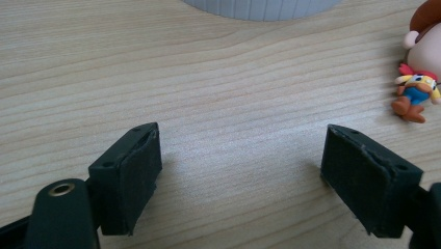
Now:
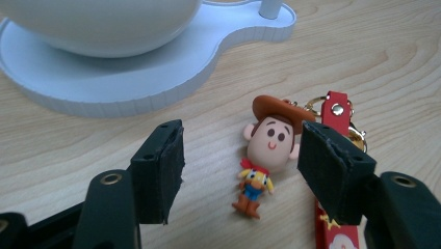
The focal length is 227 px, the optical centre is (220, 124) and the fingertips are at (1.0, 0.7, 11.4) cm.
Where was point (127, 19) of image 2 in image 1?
out of view
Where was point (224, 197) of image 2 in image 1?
[373, 102]
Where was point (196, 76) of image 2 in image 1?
out of view
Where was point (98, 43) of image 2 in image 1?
out of view
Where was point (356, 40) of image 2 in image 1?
out of view
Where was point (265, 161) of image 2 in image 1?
[435, 65]
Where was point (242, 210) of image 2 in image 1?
[404, 111]
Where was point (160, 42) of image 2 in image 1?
out of view
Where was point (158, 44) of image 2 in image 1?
out of view
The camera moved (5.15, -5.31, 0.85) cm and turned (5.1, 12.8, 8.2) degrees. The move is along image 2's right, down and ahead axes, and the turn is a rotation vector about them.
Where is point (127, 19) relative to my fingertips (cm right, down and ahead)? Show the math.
Match in image 1: out of view, so can't triangulate
Estimated depth ~ 12.0 cm
Right of the camera ~ -5.0 cm
Down from the camera ~ -5.7 cm
From the fingertips = (right, down, depth) - fingertips = (-5.0, -5.7, 12.0) - (1.0, 0.7, 11.4) = (-6.0, -6.4, 0.6) cm
Is that point where the fingertips would close? no
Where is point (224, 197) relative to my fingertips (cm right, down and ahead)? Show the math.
Match in image 1: (373, 102)
Lens distortion: small
Without the rotation = (373, 102) rotated by (-5.1, -12.8, -8.2) degrees = (305, 108)
Disparity in y = 108 - 197 = -89 px
Pixels from centre = 108 - 124 = -16 px
Depth = (focal length * move down - pixels from centre * move ahead) / disparity = (227 * (-5.31) - (-16) * 0.85) / (-89) = (-1205.37 - (-13.6)) / (-89) = -1191.77 / (-89) = 13.4 cm
Right of the camera = (x - centre x) * depth / focal length = (224 - 220) * 13.4 / 227 = 0.2 cm
Down from the camera = (y - centre y) * depth / focal length = (197 - 124) * 13.4 / 227 = 4.3 cm
From the fingertips = (right, down, depth) - fingertips = (0.2, 4.3, 13.4) - (1.0, 0.7, 11.4) = (-0.8, 3.6, 2.0) cm
Is that point where the fingertips would close? no
